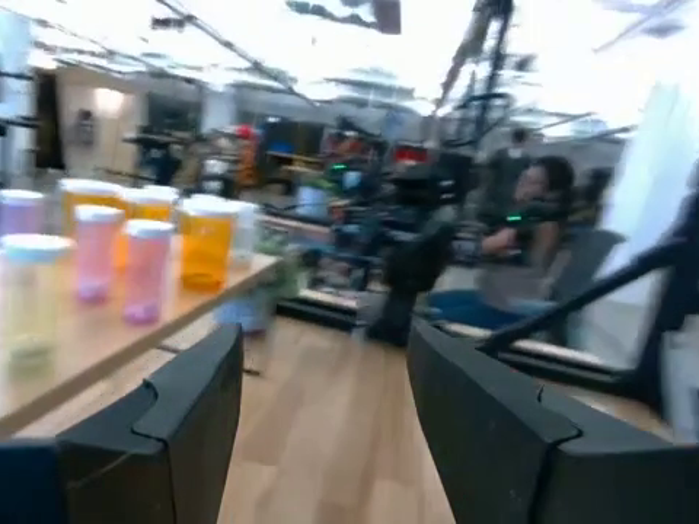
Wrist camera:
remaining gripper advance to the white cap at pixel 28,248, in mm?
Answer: Roughly 102 mm ahead of the tips.
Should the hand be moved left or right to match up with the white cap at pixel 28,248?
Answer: From what I can see, left.
